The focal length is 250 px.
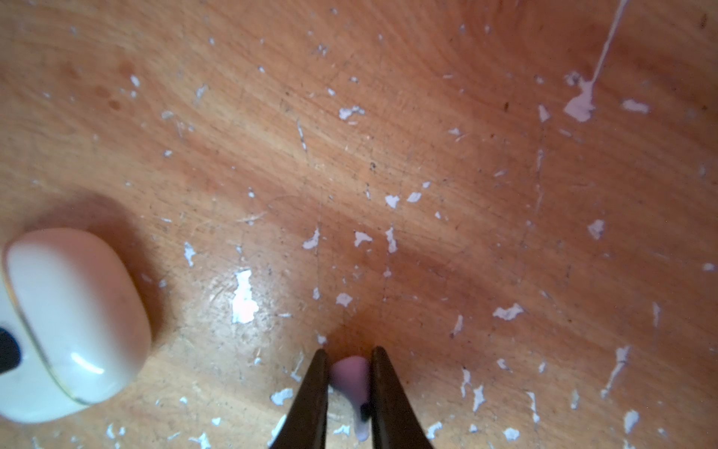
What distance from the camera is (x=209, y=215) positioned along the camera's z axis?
0.09 meters

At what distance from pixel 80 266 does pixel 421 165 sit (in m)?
0.11

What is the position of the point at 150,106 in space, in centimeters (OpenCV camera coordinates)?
(-6.8, -3.5, 8.6)

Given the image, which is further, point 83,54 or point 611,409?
point 611,409

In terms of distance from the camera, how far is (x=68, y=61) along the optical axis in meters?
0.08

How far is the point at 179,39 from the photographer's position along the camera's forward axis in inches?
3.29

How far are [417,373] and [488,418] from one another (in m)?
0.04

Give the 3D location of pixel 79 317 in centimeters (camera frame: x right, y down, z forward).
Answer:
(-7.9, 2.7, 7.3)

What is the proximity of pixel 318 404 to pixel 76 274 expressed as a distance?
7.9cm

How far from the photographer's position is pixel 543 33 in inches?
3.46

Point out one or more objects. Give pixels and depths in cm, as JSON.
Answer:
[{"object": "tiny lavender stemmed plastic earbud", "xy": [350, 375], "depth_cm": 8.9}]

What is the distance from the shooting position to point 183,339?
0.312ft

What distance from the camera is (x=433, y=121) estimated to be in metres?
0.09

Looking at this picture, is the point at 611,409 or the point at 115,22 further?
the point at 611,409

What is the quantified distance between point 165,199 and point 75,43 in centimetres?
5.4

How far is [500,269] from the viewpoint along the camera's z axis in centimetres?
9.7

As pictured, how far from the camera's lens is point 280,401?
9.9 centimetres
